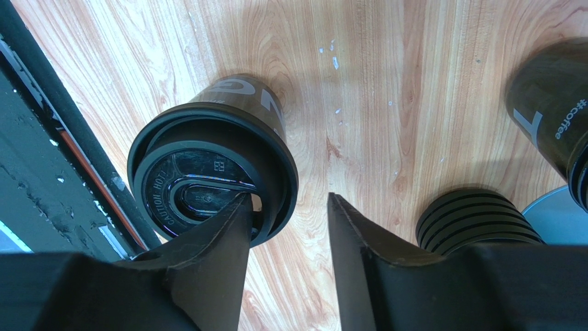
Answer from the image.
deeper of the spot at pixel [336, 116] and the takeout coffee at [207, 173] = The spot at pixel [336, 116]
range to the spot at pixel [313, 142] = 252 mm
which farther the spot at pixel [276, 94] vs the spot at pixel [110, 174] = The spot at pixel [110, 174]
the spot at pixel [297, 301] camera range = 397 mm
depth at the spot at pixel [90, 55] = 216 mm
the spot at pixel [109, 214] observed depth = 314 mm
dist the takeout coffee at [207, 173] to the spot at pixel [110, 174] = 215 mm
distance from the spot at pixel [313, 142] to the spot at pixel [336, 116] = 30 mm
